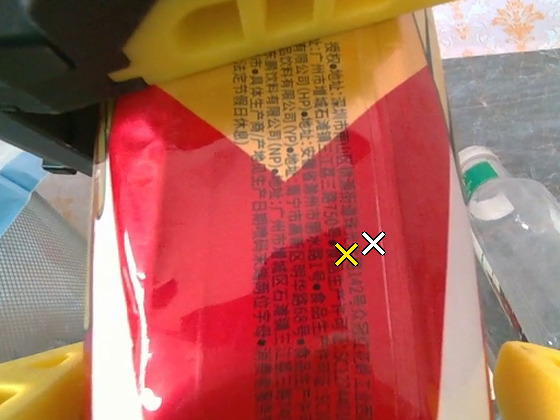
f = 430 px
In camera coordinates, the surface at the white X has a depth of 7 cm.
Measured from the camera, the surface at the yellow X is 7 cm away.
